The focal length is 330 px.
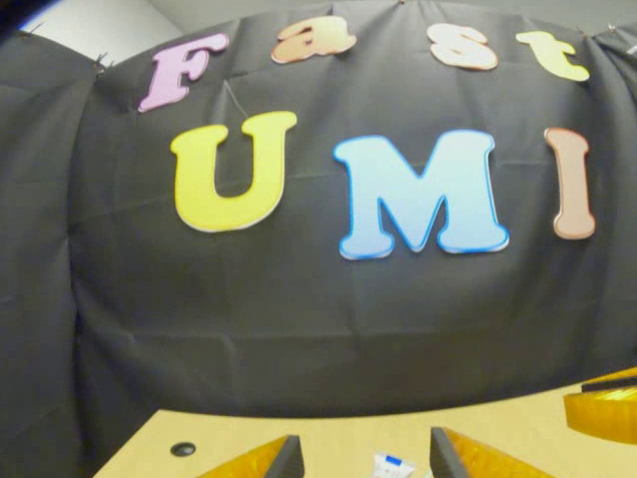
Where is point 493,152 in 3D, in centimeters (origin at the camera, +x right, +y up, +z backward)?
(41.6, 26.1, -67.6)

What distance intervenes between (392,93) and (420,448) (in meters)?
0.918

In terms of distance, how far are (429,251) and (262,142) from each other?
1.638ft

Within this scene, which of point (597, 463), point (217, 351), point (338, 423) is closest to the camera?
point (597, 463)

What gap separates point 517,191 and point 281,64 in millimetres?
760

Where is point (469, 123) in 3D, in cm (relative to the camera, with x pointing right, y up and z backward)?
(36.4, 35.1, -69.7)

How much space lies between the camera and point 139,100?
2.831 feet

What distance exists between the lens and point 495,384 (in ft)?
2.017

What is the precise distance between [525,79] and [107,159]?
4.211ft

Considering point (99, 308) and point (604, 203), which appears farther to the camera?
point (99, 308)

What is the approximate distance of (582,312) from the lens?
0.588m

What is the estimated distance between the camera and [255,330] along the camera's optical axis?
0.722 metres

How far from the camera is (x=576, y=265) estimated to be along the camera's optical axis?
60.7 cm

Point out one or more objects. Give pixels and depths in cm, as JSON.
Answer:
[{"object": "pale wooden desk", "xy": [332, 447], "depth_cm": 46.2}, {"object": "black cloth wall", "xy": [322, 327], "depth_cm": 70.0}]

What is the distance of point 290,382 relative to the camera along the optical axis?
696 millimetres

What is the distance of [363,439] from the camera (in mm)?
480

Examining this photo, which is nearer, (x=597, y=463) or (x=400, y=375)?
(x=597, y=463)

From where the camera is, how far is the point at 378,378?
663 millimetres
